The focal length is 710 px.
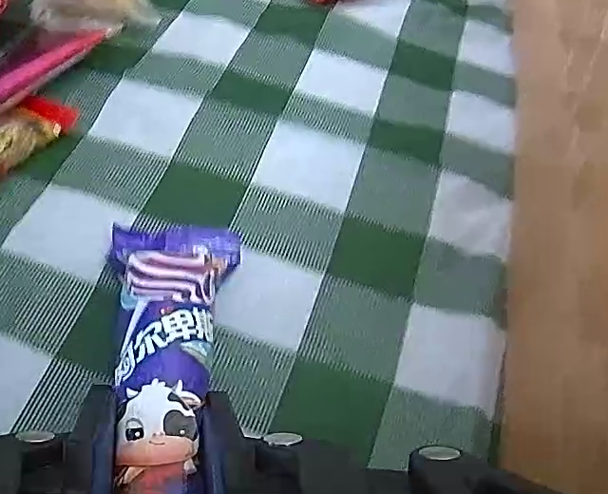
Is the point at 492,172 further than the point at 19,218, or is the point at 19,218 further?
the point at 492,172

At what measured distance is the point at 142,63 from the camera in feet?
0.899

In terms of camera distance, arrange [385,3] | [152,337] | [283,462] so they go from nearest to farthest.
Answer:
[283,462]
[152,337]
[385,3]

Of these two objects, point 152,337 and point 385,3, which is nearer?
point 152,337

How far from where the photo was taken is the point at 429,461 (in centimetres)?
9.3

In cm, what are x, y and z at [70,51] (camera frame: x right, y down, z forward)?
(-8.7, -7.5, 25.3)

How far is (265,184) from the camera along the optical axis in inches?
9.50

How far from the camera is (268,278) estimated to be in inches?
8.49

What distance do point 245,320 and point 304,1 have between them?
0.178 m

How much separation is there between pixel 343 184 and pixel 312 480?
16.8cm

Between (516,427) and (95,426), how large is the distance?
0.120 metres

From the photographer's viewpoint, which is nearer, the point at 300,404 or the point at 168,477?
the point at 168,477

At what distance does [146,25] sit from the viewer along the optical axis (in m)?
0.291

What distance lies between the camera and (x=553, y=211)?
7.85 inches

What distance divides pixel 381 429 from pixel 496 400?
3.7 cm

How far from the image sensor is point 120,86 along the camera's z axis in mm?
263

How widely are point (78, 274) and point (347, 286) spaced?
8.2 centimetres

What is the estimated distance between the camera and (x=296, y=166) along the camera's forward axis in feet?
0.817

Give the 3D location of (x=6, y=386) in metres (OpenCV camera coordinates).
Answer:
(-0.079, 0.038, 0.177)

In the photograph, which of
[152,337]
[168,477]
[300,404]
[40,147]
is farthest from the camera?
[40,147]

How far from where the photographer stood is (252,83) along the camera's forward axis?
0.275m

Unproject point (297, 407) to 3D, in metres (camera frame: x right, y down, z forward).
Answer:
(-0.001, 0.043, 0.190)

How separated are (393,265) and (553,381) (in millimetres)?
75
